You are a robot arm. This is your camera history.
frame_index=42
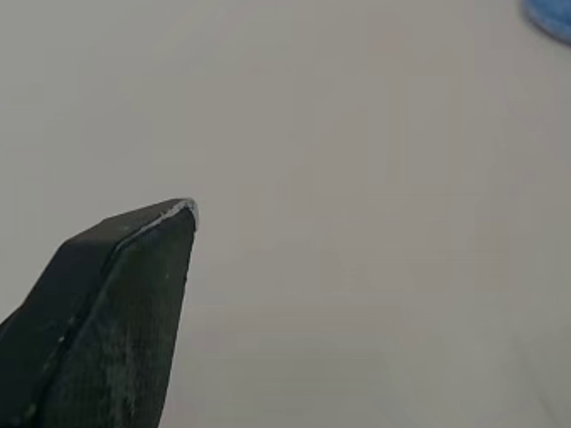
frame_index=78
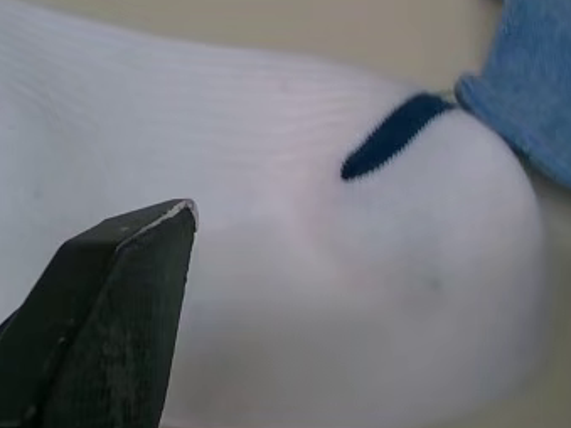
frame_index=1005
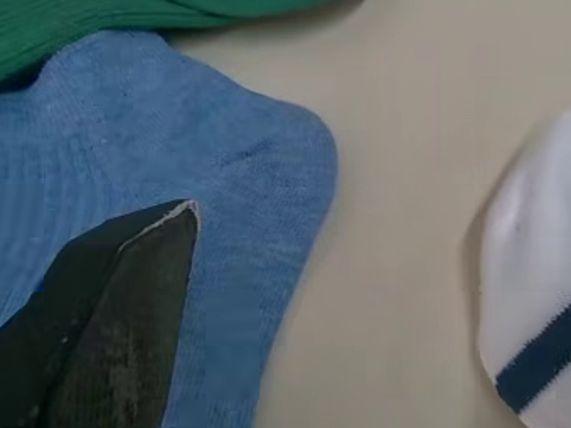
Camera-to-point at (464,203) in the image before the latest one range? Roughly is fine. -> roughly 110 mm
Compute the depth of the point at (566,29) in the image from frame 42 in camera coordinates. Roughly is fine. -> roughly 198 mm
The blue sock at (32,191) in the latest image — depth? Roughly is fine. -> roughly 152 mm
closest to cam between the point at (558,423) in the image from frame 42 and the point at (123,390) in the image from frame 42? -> the point at (123,390) in the image from frame 42
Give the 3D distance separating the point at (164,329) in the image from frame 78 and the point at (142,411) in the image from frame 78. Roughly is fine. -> roughly 11 mm
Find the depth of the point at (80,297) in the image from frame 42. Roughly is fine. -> roughly 69 mm
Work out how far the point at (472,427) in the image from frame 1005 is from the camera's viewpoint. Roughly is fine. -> roughly 132 mm
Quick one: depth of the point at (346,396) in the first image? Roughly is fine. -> roughly 117 mm
